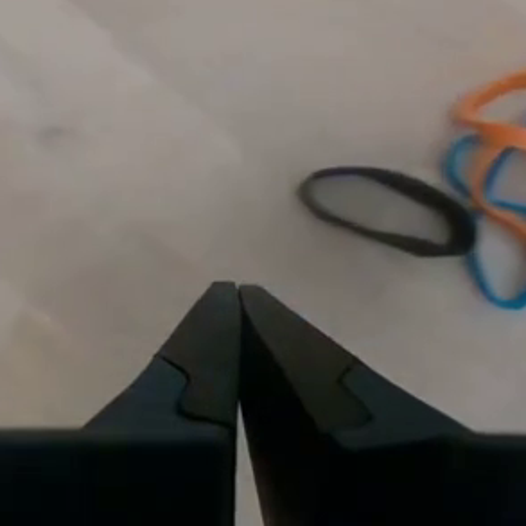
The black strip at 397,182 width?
25 millimeters
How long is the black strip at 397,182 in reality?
It comes to about 58 millimeters.
